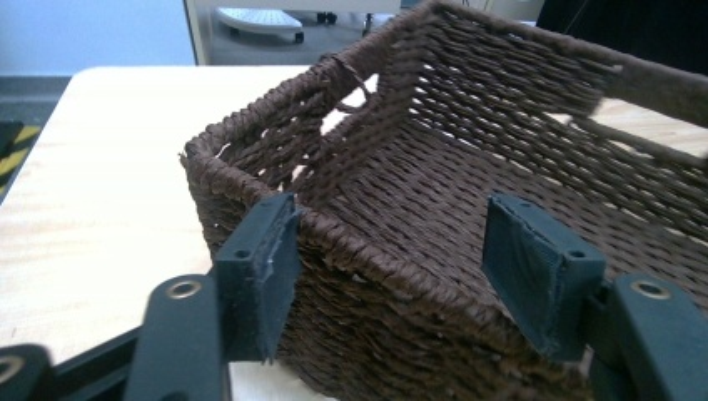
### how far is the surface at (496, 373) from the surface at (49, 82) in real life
About 176.2 cm.

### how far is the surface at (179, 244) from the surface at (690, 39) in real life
About 145.2 cm.

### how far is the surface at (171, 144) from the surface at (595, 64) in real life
About 34.6 cm.

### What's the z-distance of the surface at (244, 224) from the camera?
About 8.3 cm.

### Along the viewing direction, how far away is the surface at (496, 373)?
About 9.2 cm.

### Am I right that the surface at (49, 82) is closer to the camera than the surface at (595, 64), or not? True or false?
False.

